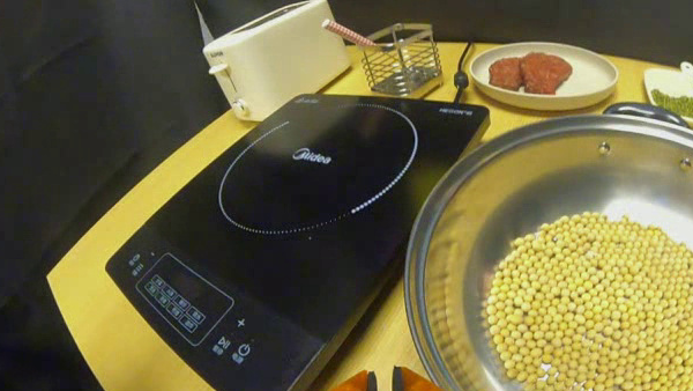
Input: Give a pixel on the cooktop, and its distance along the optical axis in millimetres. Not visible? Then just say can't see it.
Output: (x=305, y=224), 261 mm
